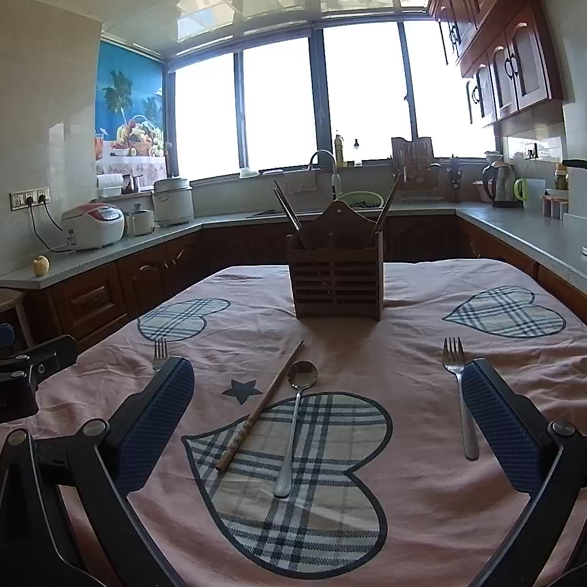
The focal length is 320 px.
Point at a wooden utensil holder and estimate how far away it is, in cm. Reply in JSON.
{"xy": [332, 281], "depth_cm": 51.2}
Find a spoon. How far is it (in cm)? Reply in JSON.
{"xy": [303, 373], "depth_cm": 35.1}
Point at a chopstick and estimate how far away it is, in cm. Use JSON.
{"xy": [241, 434], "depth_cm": 26.8}
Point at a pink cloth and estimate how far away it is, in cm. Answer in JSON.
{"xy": [448, 507], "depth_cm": 17.1}
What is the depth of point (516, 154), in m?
1.792
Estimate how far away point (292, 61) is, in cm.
217.5
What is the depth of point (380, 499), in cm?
19.1
